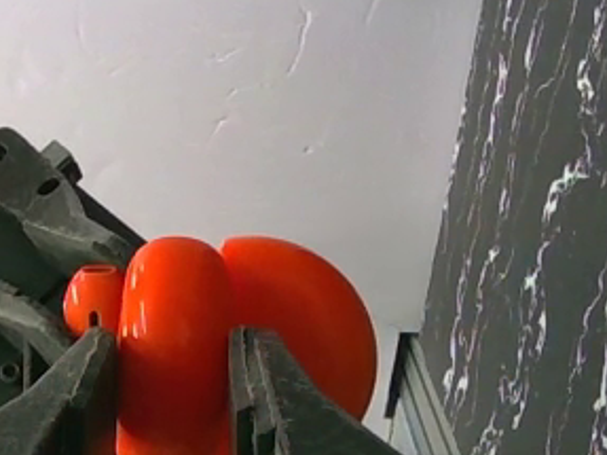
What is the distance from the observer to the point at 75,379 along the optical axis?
10.9 centimetres

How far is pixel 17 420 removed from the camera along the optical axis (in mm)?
93

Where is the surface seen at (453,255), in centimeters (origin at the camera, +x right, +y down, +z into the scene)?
(12.3, 2.3, 70.5)

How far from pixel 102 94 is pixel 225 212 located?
15.6cm

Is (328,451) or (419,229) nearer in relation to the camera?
(328,451)

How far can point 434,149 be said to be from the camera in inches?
30.09

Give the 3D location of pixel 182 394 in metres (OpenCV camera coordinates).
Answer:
(-0.020, 0.028, 0.139)

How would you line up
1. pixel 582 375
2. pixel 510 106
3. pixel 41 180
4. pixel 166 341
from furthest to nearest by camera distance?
pixel 510 106 → pixel 582 375 → pixel 41 180 → pixel 166 341

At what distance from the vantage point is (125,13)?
0.720 m

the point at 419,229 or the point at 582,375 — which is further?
the point at 419,229

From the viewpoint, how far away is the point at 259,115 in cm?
75.1

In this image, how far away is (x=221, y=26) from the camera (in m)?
0.727

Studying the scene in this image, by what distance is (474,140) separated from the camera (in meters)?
0.679

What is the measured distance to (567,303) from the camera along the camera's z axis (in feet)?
1.485

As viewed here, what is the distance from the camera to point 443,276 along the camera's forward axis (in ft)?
2.396

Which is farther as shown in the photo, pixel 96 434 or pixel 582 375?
pixel 582 375

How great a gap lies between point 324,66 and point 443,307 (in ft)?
0.763

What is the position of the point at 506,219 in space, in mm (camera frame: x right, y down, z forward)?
(135, -5, 573)

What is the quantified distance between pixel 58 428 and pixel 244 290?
0.215 ft

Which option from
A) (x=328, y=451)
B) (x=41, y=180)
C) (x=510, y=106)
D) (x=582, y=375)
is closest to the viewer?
(x=328, y=451)

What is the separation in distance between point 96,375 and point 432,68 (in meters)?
0.665

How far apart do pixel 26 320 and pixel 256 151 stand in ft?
1.852

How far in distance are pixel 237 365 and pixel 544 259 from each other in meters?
0.393
